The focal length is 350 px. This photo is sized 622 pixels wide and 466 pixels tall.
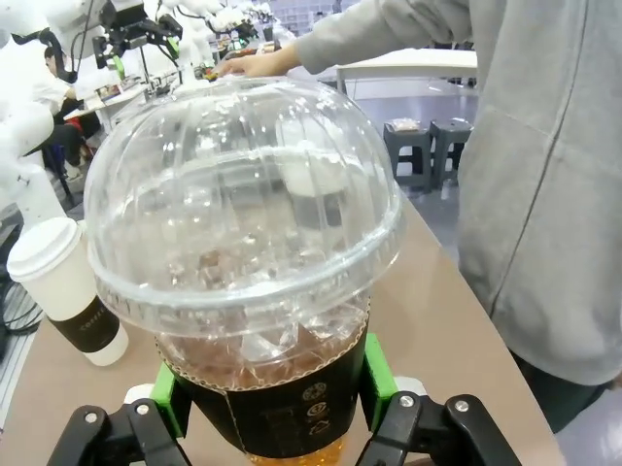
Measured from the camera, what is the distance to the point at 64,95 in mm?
2067

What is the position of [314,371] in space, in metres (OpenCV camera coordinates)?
(0.001, 0.033, 0.086)

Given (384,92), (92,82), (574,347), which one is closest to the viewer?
(574,347)

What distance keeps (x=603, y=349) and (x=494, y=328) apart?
0.147 metres

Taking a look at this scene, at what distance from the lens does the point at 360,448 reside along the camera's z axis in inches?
10.34

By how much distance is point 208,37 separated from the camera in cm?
246.9

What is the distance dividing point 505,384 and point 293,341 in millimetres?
301

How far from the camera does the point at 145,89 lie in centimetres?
219.3

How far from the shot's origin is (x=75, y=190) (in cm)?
278.4

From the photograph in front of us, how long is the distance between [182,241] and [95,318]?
1.038 feet

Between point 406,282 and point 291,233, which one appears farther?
point 406,282

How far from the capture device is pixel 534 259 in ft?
1.106

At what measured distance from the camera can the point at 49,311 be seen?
276 millimetres

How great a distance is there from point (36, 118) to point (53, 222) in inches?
23.61

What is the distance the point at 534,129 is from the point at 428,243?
0.215 metres

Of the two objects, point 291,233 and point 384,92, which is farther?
point 384,92

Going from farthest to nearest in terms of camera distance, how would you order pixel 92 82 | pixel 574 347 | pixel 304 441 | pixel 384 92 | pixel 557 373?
1. pixel 384 92
2. pixel 92 82
3. pixel 557 373
4. pixel 574 347
5. pixel 304 441

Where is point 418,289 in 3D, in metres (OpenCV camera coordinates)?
(0.126, 0.055, 0.401)

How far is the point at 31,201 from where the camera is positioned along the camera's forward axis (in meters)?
0.656

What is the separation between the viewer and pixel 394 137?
6.823ft

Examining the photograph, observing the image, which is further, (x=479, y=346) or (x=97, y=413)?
(x=479, y=346)

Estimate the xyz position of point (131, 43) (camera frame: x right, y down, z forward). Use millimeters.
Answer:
(-280, -311, 436)

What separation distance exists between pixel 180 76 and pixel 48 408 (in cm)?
231.2
